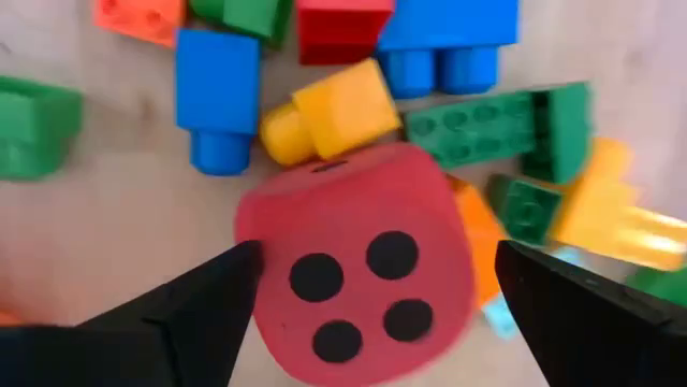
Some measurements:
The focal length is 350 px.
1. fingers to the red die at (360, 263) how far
Something like 0.6 cm.
